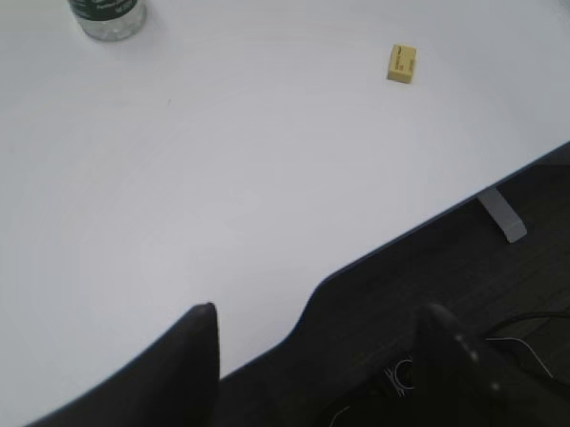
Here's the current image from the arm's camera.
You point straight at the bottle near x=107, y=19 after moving 16.9 cm left and 8.3 cm up.
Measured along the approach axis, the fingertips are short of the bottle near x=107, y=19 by 32.4 cm.
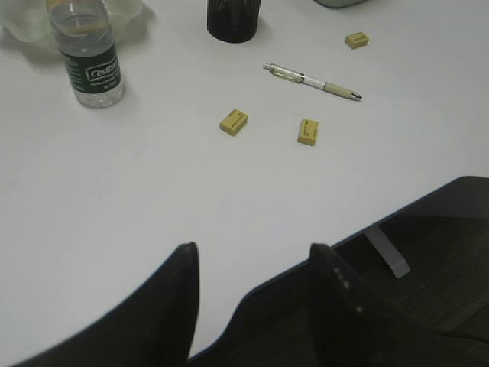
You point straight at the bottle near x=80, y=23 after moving 16.8 cm left and 7.6 cm up.
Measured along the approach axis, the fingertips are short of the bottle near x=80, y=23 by 30.4 cm.
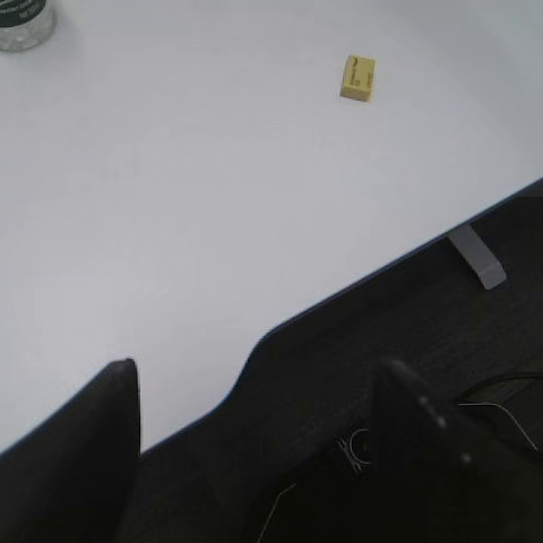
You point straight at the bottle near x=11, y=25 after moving 16.6 cm left and 8.2 cm up.
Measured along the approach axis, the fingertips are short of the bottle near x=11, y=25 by 32.4 cm.
